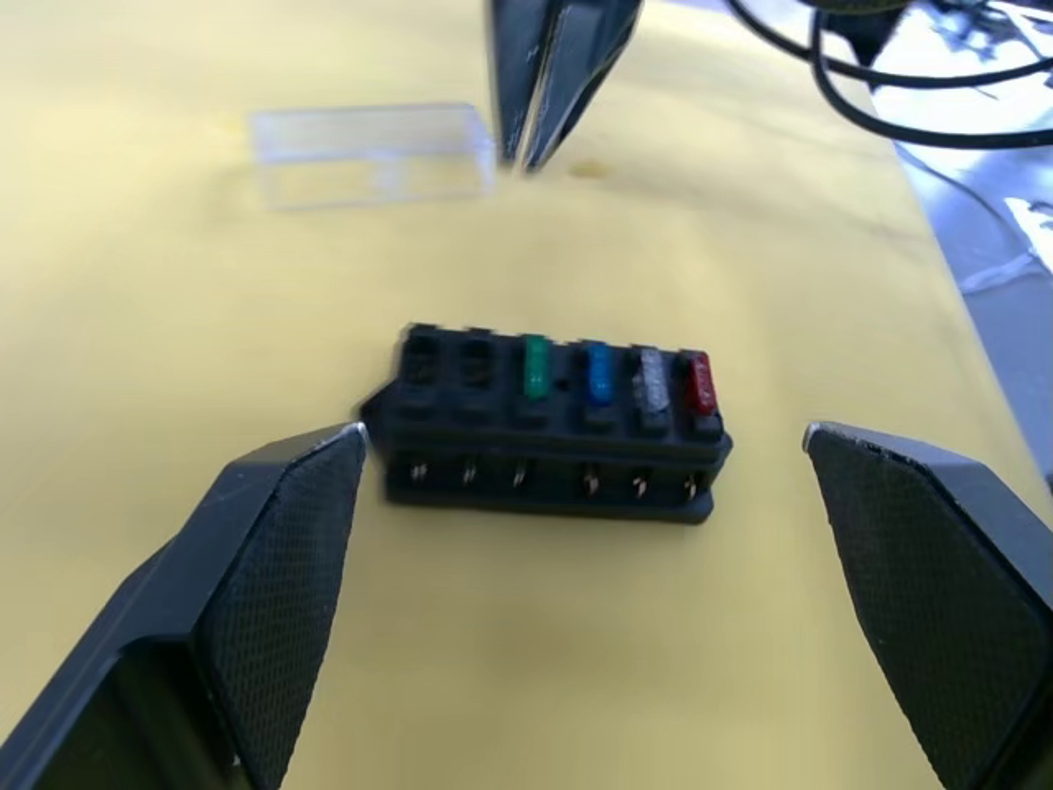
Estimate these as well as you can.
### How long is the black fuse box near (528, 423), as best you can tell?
about 106 millimetres

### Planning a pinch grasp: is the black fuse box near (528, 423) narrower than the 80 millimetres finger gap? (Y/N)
Y

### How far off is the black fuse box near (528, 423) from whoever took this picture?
about 169 millimetres

